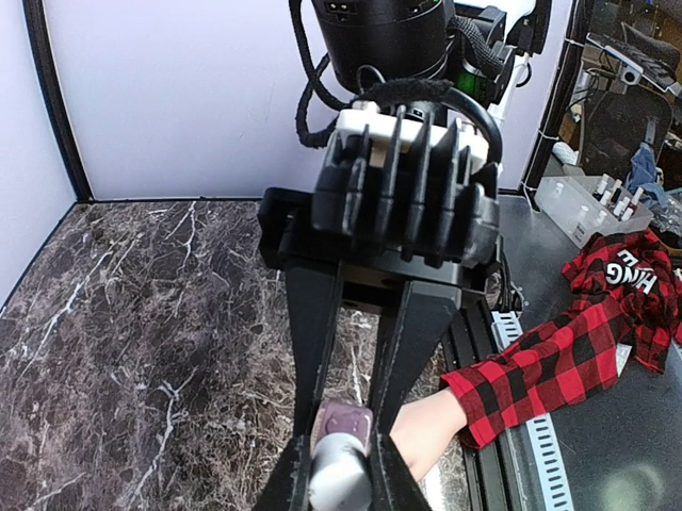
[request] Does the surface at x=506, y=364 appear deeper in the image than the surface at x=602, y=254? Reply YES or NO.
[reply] NO.
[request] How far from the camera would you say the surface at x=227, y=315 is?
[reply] 0.477 m.
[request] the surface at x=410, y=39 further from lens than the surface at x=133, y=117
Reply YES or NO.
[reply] NO.
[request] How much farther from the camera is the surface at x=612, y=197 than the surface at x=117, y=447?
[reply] 0.343 m.
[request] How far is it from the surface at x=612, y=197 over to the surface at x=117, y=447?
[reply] 1.022 m.
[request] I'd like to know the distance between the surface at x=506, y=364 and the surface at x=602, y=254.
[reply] 0.279 m.
